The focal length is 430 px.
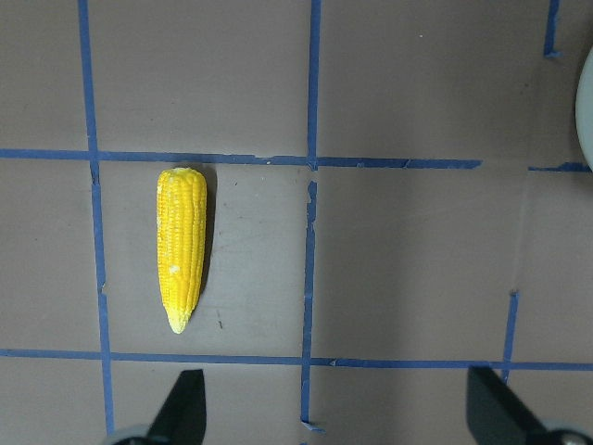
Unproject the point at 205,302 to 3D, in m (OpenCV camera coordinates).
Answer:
(-0.109, 0.091, 0.500)

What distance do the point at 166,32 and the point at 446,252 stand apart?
382mm

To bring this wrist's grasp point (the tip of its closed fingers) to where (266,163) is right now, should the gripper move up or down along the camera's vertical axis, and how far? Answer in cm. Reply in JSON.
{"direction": "up", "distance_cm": 12.3}

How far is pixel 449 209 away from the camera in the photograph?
476 mm

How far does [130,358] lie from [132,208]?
7.19 inches

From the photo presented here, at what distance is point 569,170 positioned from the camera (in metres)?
0.467

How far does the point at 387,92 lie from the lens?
0.451m

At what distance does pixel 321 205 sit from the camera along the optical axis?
476 millimetres

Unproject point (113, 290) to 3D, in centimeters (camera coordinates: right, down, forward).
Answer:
(-21.5, 7.7, 49.7)

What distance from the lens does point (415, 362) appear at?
51.4 centimetres

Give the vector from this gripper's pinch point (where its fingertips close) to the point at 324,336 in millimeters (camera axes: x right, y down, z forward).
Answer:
(18, 76, 347)

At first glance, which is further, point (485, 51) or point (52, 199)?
point (52, 199)

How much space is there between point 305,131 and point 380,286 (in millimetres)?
196

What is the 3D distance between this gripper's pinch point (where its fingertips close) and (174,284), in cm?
32.5

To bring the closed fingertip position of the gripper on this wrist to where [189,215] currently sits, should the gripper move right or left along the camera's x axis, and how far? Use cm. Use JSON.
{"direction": "left", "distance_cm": 12.4}

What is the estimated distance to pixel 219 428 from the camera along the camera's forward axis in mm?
532

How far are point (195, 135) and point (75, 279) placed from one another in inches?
8.59

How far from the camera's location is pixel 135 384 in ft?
1.707

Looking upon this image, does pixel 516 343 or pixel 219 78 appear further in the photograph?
pixel 516 343

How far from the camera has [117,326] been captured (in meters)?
0.506

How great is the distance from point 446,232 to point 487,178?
0.073 meters

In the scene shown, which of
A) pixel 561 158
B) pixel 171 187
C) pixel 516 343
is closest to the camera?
pixel 171 187

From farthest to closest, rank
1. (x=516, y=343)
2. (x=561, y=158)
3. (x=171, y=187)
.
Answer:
(x=516, y=343) > (x=561, y=158) > (x=171, y=187)

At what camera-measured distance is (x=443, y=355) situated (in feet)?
1.678

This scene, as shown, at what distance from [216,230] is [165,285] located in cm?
8.0

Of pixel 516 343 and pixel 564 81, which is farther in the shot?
pixel 516 343

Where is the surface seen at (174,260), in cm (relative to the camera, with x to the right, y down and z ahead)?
(-12.9, 3.8, 44.5)
